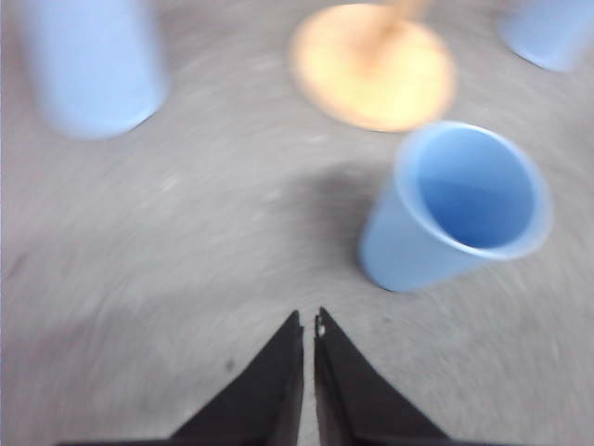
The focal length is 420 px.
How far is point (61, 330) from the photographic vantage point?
0.254 m

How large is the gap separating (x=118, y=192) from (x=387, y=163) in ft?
0.706

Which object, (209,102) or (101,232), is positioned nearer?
(101,232)

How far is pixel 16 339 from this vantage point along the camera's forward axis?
0.247m

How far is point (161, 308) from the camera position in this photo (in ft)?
0.891

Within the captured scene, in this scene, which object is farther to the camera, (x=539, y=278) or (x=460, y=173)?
(x=539, y=278)

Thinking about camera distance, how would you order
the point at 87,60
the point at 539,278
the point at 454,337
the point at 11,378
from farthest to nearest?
the point at 539,278
the point at 454,337
the point at 87,60
the point at 11,378

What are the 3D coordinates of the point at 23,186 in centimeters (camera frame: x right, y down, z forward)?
(-19.5, -2.5, 28.9)

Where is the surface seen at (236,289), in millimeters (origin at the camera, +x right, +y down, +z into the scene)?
(-50, 46, 287)

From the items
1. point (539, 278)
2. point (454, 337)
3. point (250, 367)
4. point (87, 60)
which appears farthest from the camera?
point (539, 278)

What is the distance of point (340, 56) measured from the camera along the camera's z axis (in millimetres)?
392

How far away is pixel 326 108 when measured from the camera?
0.375 meters

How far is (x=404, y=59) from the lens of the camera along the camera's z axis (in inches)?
16.02

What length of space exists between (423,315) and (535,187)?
0.120m

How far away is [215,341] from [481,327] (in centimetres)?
19.1

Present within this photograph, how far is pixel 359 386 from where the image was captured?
0.083 m

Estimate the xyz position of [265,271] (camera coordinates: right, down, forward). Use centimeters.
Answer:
(-3.0, 3.5, 29.7)

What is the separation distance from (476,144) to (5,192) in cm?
30.8

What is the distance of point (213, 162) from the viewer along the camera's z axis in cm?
32.8

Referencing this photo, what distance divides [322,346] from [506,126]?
0.386 m

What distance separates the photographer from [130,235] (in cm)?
28.9

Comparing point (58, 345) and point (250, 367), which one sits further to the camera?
point (58, 345)

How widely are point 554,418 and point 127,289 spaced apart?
30.1 centimetres
